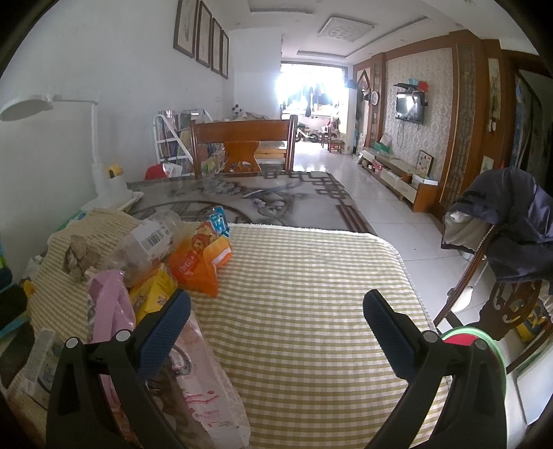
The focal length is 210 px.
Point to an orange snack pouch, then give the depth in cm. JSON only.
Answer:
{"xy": [198, 262], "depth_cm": 28.2}

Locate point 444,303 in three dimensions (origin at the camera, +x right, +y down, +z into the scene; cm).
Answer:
(114.0, 47.3, 105.7)

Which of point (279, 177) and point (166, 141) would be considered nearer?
point (279, 177)

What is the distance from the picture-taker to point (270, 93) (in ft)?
9.993

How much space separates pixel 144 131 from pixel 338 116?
4.679 metres

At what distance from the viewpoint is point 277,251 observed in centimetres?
35.7

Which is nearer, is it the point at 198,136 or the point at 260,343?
the point at 260,343

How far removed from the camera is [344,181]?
2889 mm

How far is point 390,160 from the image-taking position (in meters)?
2.722

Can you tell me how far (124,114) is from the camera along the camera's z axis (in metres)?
0.667

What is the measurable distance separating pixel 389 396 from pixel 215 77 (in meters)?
2.833

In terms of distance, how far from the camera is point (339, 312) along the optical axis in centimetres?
25.1

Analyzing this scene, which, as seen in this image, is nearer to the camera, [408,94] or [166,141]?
[166,141]

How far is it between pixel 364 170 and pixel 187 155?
124.43 inches

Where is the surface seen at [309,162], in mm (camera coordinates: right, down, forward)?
(587, -1270, 3620)

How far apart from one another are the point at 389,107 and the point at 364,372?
4.023 m

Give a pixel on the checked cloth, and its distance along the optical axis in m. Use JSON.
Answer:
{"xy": [311, 294], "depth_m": 0.278}

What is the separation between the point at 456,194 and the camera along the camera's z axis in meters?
1.674

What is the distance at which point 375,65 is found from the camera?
279.7cm

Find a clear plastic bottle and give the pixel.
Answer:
(145, 245)
